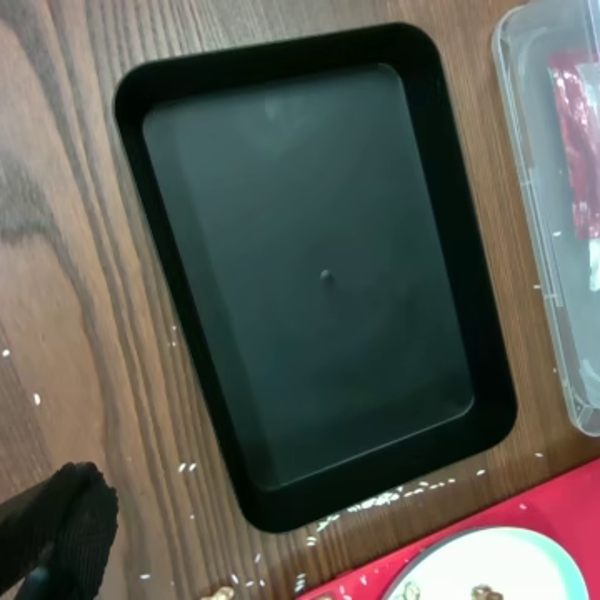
**Question:** To put the black tray located at (x=292, y=144) where the red tray located at (x=574, y=509) is, should it go right or left in the photo?
**Answer:** right

**Question:** Say whether the red tray located at (x=574, y=509) appears up or down from the black tray located at (x=292, y=144) in the image.
**Answer:** down

**Question:** Is the black tray located at (x=292, y=144) over 10 cm wide? Yes or no?
**Answer:** yes

